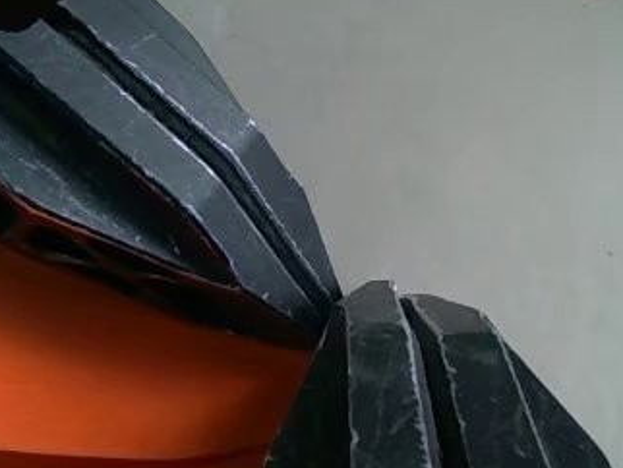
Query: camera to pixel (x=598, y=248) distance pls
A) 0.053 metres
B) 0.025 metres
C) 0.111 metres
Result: C) 0.111 metres
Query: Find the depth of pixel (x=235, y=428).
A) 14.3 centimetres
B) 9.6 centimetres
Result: B) 9.6 centimetres
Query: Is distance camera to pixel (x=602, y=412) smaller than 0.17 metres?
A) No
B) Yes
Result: B) Yes
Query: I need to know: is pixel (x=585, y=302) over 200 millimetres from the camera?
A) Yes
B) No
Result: B) No
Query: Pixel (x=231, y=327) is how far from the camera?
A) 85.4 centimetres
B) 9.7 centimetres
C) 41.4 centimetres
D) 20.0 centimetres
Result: B) 9.7 centimetres
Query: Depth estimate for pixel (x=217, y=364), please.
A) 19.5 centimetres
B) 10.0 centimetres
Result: B) 10.0 centimetres
